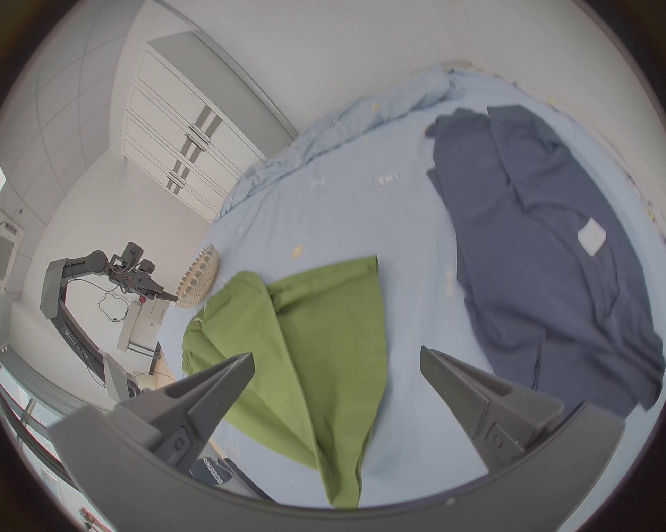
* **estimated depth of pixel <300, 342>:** 241 mm
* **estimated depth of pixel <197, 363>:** 298 mm
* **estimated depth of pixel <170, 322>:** 739 mm
